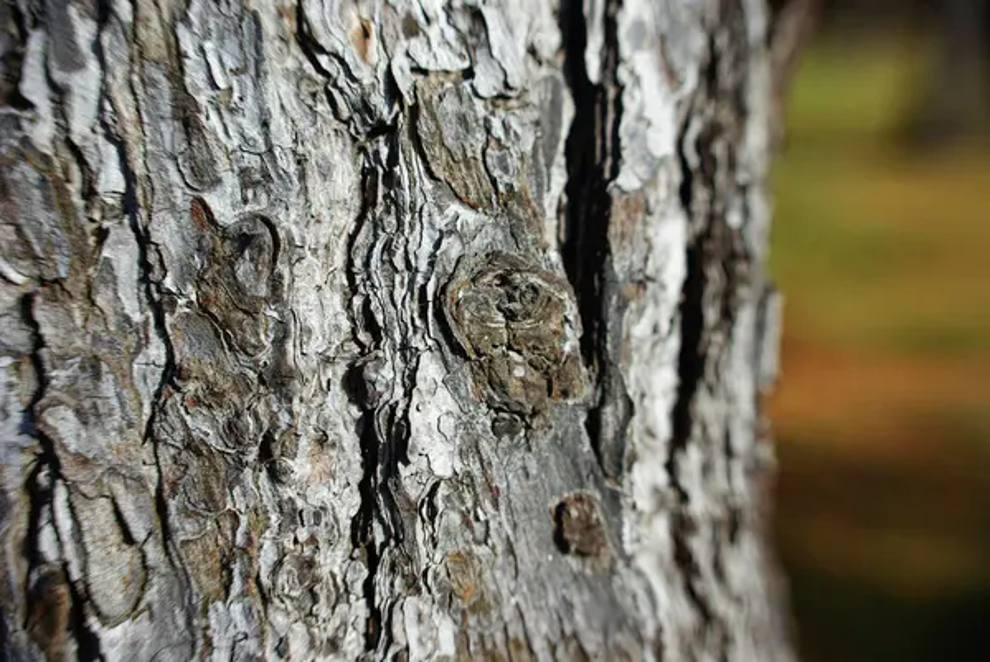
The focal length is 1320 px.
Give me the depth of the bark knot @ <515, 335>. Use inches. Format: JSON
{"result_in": 16.4}
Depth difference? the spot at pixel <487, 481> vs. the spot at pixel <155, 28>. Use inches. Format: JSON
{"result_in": 2.4}
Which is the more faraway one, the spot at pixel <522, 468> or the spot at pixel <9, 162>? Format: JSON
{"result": "spot at pixel <522, 468>"}
